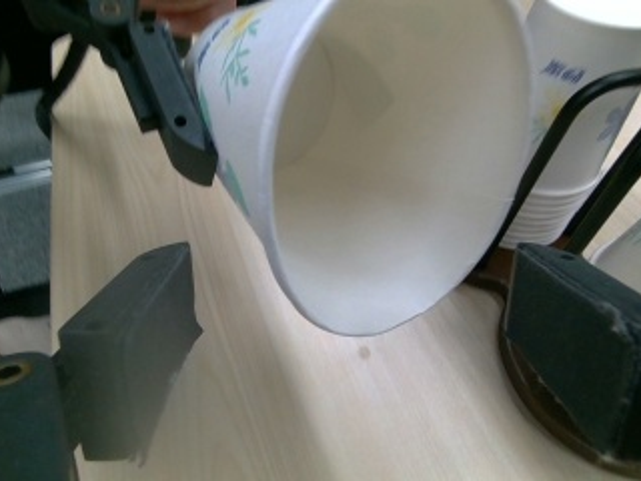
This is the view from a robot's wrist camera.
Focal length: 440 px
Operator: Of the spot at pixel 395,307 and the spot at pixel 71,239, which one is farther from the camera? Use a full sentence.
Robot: Looking at the spot at pixel 71,239 and the spot at pixel 395,307, the one further back is the spot at pixel 71,239.
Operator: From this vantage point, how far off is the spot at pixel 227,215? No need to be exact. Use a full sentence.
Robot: The spot at pixel 227,215 has a depth from the camera of 0.28 m.
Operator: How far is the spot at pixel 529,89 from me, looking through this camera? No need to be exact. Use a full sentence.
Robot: The estimated depth of the spot at pixel 529,89 from the camera is 0.07 m.
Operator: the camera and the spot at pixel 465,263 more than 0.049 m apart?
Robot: Yes.
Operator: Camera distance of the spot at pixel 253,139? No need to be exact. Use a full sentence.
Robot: The z-distance from the camera to the spot at pixel 253,139 is 0.06 m.
